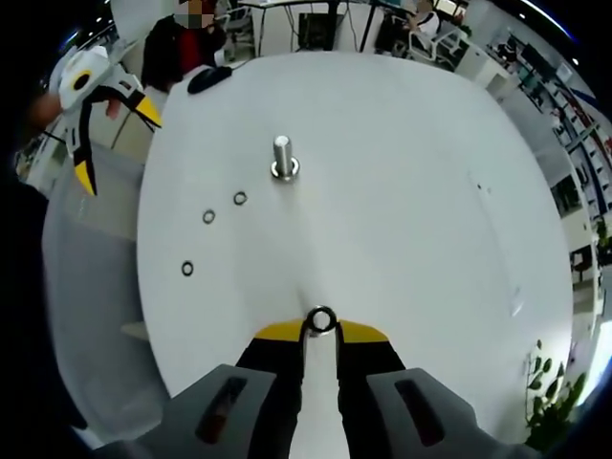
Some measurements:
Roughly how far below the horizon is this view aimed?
72°.

